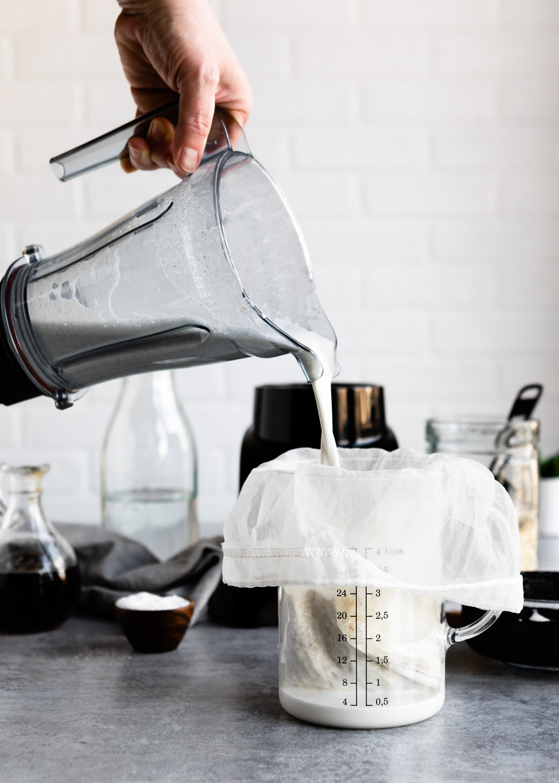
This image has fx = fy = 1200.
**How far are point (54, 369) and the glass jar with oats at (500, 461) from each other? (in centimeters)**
41.3 cm.

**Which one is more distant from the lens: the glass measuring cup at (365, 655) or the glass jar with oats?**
The glass jar with oats.

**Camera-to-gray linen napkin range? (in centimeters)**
99.3 cm.

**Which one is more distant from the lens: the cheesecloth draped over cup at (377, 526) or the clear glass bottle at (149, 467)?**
The clear glass bottle.

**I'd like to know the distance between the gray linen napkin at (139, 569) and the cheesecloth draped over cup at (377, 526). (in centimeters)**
32.7 cm.

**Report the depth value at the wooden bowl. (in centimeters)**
87.2 cm.

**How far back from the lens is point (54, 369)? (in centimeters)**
84.0 cm.

